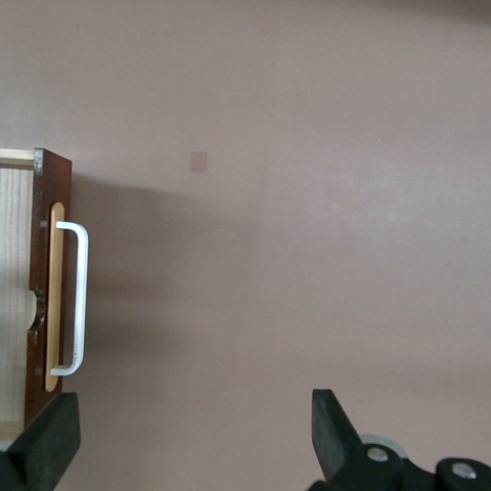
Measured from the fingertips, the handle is 0.33 m away.
